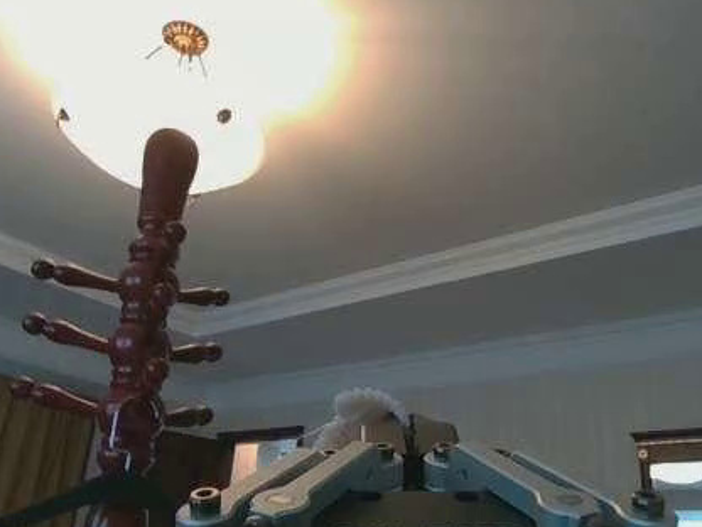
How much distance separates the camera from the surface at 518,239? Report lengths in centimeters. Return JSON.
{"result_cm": 298.2}
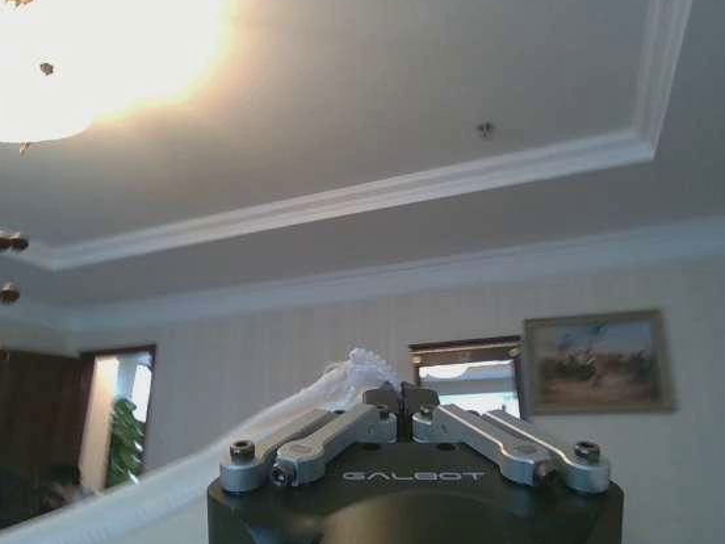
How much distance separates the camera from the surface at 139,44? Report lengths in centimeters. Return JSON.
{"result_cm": 188.6}
